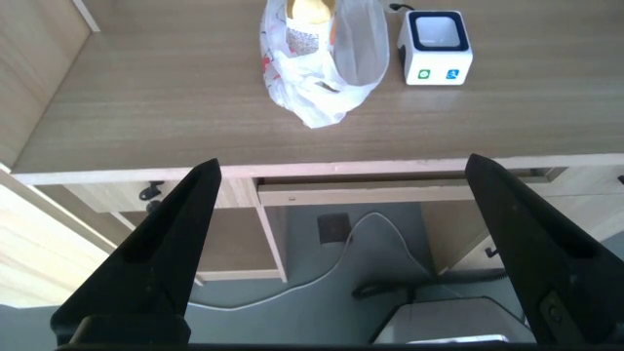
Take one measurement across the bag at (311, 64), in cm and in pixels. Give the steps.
Physical size ≈ 18.9 cm
Edges: (263, 64), (387, 64)
Size in the image = 387 − 263 = 124 px
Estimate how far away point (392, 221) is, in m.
1.140
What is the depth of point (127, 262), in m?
0.078
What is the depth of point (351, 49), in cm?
53.4
